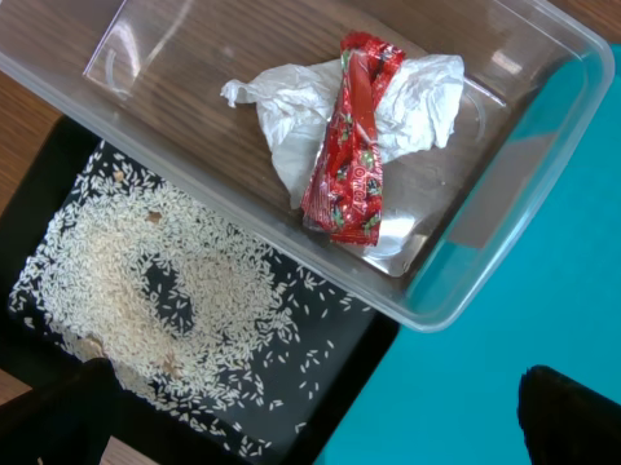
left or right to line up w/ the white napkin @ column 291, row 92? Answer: Left, judging by the image.
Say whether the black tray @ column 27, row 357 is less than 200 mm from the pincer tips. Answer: No
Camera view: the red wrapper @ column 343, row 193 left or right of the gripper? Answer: Right for the red wrapper @ column 343, row 193.
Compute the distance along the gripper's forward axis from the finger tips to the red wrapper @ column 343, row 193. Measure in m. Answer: Something like 0.181 m.
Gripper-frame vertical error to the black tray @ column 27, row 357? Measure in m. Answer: The TCP, moving up or down in the gripper's own frame to center on the black tray @ column 27, row 357, needs to go 0.148 m down.
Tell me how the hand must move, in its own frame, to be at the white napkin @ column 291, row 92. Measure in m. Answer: It's 0.018 m left, 0.037 m up and 0.201 m forward in the gripper's frame.
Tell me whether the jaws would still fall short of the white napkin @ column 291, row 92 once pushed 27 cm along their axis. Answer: No
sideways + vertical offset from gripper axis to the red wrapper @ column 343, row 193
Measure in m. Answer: To line the gripper up with the red wrapper @ column 343, row 193 in its own frame, it should move 0.014 m right and 0.022 m down.
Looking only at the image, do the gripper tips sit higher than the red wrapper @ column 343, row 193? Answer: No.
